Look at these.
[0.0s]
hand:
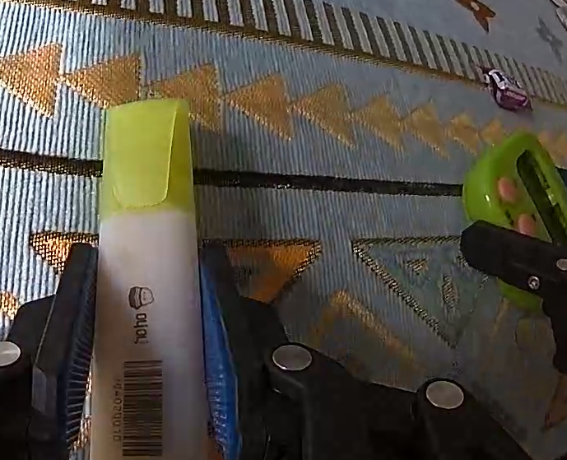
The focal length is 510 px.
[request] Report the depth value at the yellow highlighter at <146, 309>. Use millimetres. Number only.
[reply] 105
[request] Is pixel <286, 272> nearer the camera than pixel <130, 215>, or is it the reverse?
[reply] pixel <130, 215>
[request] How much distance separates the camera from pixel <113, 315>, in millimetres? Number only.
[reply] 104
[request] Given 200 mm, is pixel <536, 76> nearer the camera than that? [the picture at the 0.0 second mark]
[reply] no
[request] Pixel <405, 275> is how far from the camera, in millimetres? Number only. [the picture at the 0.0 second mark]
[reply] 178
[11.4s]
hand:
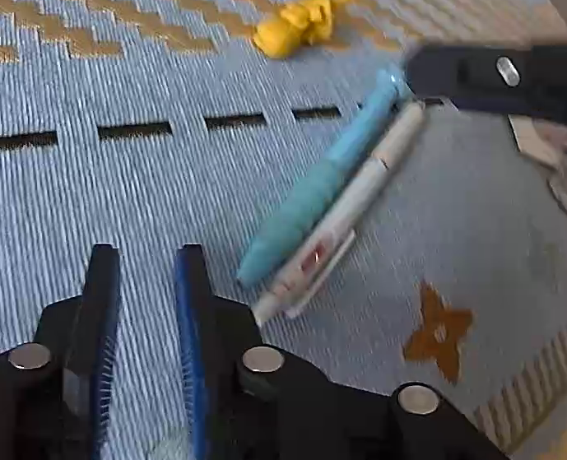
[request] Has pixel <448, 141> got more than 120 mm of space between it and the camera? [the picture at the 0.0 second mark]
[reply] yes
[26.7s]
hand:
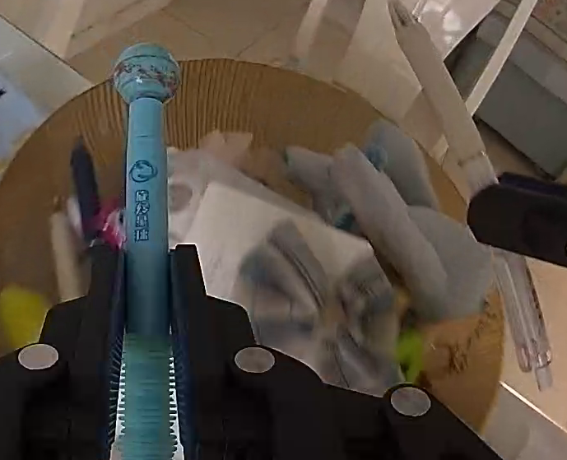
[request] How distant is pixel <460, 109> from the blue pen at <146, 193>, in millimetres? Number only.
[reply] 110
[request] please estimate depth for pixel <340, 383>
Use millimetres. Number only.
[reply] 177
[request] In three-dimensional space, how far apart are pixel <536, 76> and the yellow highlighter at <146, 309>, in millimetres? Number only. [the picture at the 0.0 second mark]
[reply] 295
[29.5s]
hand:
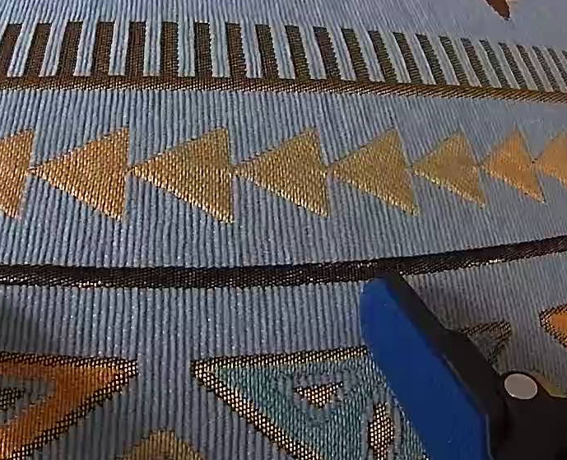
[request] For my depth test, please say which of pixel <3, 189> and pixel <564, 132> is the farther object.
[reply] pixel <564, 132>
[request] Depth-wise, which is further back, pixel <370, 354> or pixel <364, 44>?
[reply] pixel <364, 44>
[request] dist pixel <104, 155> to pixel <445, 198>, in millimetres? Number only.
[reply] 99
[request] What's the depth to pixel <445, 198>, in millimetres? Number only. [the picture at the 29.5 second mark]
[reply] 147
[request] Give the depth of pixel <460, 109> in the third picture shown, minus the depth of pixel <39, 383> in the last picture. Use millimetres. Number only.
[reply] 66
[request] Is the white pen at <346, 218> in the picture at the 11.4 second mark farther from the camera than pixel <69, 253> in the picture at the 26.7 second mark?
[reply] no
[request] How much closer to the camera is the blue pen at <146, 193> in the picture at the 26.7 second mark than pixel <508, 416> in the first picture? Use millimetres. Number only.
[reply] 59
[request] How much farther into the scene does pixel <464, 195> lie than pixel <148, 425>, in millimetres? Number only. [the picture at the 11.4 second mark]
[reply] 106
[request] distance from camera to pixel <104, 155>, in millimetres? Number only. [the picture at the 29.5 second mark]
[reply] 127
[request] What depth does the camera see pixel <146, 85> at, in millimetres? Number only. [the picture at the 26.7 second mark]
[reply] 144
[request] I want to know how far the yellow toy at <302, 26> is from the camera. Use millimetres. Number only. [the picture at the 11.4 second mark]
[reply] 205
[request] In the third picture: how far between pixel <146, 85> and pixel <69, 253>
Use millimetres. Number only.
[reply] 113
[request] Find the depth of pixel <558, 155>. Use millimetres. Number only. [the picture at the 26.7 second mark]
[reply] 1785
